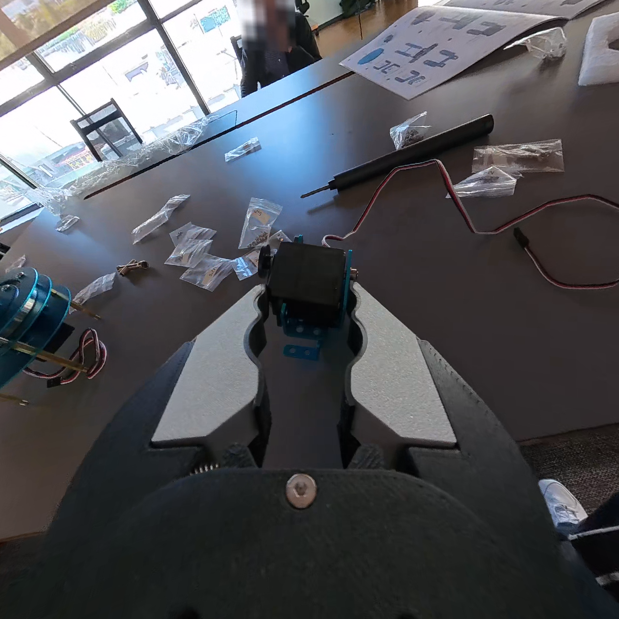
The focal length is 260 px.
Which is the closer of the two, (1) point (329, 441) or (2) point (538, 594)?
(2) point (538, 594)

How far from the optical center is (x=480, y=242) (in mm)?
190

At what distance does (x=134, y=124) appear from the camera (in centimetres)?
299.7

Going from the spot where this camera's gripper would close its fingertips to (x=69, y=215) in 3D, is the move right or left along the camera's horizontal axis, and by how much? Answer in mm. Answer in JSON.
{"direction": "left", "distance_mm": 491}

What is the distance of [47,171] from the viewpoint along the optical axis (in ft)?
10.66

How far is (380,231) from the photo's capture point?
0.750 ft

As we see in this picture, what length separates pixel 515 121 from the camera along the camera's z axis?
25.0 cm

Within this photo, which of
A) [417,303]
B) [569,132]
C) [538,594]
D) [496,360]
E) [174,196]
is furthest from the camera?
[174,196]

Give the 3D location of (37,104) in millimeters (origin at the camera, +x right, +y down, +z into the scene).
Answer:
(-2871, -2169, 2745)

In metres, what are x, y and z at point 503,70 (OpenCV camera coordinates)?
(0.228, -0.281, 0.305)

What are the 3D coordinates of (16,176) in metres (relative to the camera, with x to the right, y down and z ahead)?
(-3.601, -1.637, 3.196)

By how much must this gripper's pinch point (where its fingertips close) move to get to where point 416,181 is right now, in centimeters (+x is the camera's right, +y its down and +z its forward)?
(10.3, -10.8, 9.6)

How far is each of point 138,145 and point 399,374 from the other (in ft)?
9.57

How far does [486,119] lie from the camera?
242 mm

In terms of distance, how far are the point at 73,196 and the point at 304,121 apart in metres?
0.56

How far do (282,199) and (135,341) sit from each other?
0.722 ft

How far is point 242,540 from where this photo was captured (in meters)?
0.04

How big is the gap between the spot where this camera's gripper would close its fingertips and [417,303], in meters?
0.08

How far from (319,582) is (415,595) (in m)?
0.01

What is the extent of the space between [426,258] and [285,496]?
0.19 meters

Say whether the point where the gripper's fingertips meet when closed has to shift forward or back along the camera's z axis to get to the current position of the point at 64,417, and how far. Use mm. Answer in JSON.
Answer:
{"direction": "forward", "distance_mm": 76}

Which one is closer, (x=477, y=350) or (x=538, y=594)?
(x=538, y=594)

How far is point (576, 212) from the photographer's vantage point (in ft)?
0.58

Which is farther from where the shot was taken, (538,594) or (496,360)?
(496,360)

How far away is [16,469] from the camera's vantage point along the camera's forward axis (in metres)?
0.21

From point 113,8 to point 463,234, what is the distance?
3858 mm

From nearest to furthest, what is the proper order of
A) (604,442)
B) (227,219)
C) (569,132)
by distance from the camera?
(569,132)
(227,219)
(604,442)
